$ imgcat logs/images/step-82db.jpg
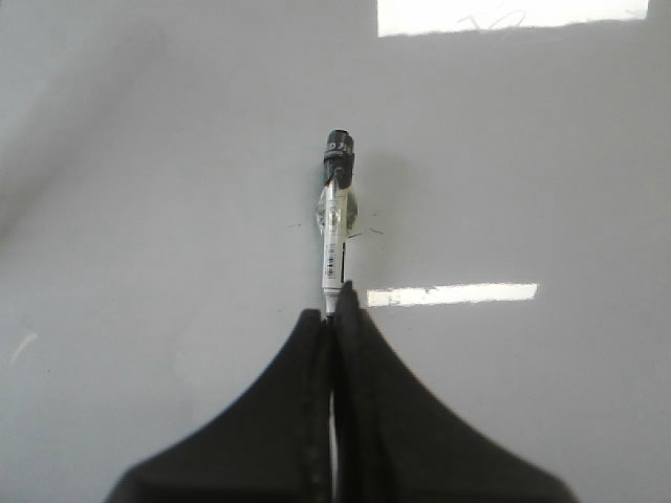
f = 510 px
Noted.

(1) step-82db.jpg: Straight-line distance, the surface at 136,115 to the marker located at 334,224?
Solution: About 179mm.
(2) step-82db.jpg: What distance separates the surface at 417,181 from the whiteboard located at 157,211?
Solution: About 194mm.
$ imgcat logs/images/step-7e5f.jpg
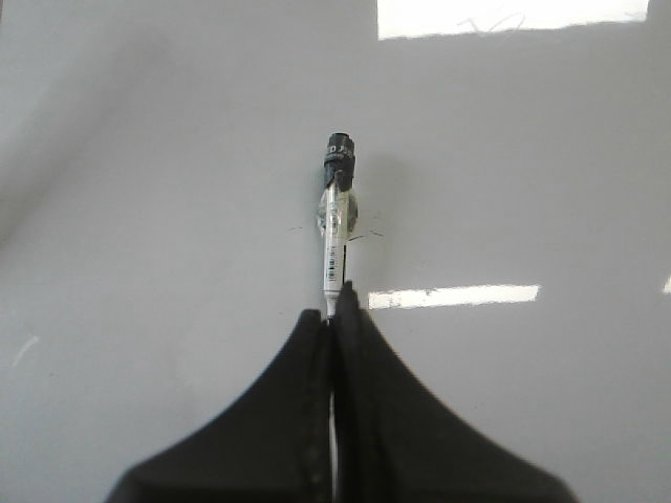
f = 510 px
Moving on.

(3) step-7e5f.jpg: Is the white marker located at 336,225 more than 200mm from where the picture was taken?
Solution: Yes.
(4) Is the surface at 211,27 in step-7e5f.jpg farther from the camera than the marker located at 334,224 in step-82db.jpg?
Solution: Yes.
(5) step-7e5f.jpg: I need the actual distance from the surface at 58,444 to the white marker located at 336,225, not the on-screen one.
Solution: About 237mm.
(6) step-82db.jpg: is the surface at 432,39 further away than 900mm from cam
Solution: No.
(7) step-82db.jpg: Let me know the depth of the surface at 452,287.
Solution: About 367mm.
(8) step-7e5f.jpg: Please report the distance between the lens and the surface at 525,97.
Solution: About 399mm.
